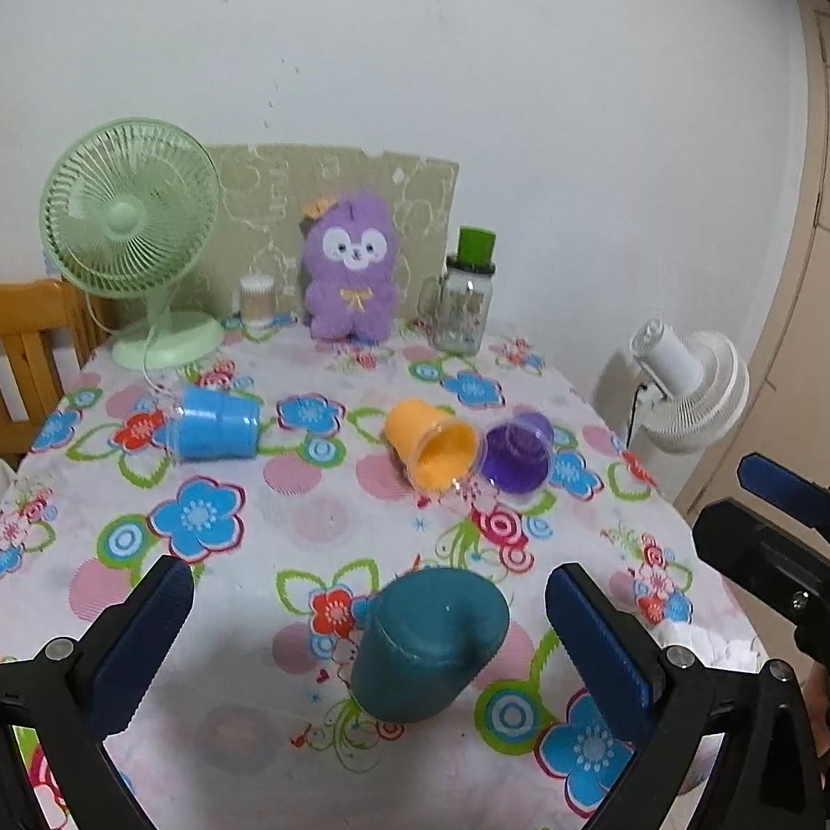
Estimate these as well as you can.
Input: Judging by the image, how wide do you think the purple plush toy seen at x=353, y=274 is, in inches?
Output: Approximately 5.4 inches
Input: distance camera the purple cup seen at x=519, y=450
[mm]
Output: Approximately 391 millimetres
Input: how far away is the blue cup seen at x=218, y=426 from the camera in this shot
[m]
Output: Approximately 0.356 metres
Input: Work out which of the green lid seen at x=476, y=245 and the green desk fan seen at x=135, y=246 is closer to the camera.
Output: The green desk fan
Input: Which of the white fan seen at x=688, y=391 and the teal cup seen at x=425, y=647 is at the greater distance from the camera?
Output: The white fan
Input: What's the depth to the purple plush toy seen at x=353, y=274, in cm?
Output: Approximately 56.4 centimetres
